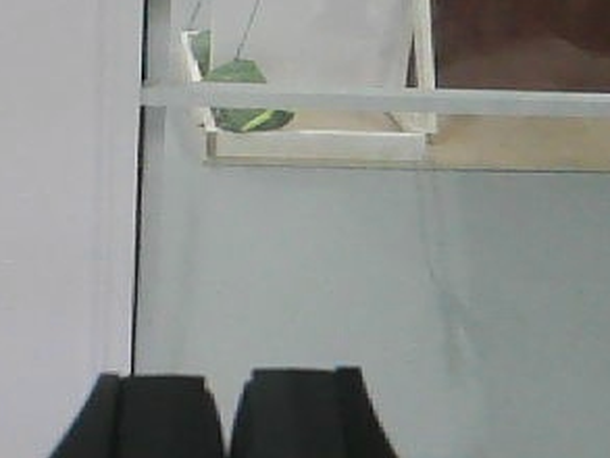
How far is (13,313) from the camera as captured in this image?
1.720 feet

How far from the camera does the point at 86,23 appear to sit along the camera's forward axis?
1.538 feet

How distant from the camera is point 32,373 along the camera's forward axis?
0.541 m

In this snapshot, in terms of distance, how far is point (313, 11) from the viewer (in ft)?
1.639

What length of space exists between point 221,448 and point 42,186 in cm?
41.5

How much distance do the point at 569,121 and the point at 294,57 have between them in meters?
0.149

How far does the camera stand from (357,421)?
0.103m

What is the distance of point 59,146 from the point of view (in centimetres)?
49.0

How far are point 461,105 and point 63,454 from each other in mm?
448

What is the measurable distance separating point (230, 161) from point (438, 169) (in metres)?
0.110

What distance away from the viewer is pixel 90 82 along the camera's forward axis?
479mm

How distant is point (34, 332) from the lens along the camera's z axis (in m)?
0.531

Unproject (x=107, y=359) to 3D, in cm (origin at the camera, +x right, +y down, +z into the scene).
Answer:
(-10.4, 6.9, 54.2)

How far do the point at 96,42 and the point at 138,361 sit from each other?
188mm

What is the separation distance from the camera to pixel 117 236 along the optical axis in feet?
1.679

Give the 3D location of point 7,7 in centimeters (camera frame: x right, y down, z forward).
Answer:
(-13.6, -10.2, 46.2)

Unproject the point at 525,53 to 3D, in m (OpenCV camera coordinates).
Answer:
(0.111, -0.089, 0.524)
